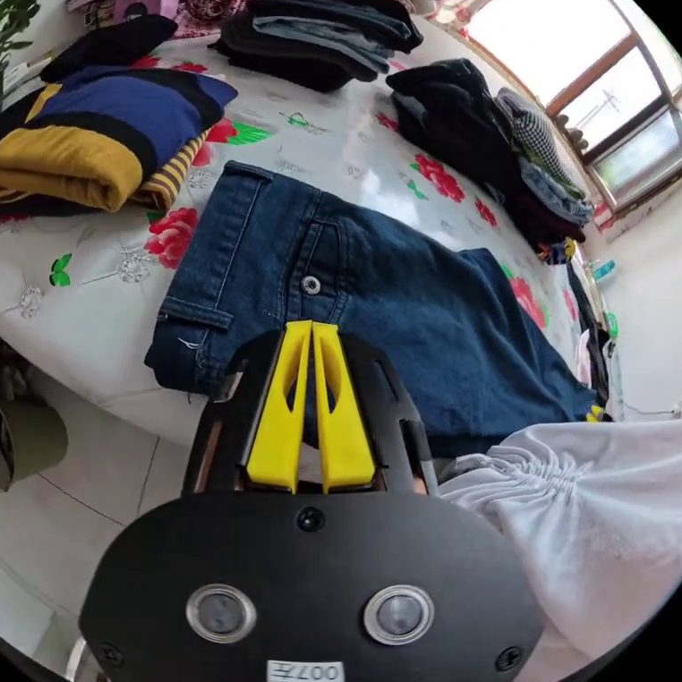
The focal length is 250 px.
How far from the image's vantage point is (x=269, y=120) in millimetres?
290

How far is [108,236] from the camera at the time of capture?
163mm

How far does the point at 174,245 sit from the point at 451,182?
1.911 feet

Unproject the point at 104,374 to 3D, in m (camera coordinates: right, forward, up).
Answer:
(-0.190, 0.147, -0.032)

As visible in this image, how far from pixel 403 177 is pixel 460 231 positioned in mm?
151

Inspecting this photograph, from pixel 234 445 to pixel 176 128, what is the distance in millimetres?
263

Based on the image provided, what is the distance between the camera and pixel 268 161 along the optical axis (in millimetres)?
267

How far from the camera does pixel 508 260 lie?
1.698 feet

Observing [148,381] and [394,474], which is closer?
[394,474]

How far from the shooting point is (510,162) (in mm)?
466

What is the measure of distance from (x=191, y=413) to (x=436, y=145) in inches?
26.64

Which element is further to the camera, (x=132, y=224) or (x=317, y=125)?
(x=317, y=125)

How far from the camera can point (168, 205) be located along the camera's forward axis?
0.607ft

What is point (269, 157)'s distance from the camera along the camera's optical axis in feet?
0.89

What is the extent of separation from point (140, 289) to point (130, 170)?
10.0cm

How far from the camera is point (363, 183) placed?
1.109ft

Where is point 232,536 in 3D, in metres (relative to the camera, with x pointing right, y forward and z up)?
(-0.022, 0.042, -0.043)

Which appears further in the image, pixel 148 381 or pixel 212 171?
pixel 212 171

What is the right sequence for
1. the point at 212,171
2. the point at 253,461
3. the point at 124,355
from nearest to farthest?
the point at 253,461, the point at 124,355, the point at 212,171

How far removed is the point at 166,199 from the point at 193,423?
8.10 inches

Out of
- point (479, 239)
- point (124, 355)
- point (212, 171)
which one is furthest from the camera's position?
point (479, 239)

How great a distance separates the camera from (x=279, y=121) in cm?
29.9

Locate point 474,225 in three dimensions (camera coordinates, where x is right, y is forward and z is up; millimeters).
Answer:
(298, 475, 244)
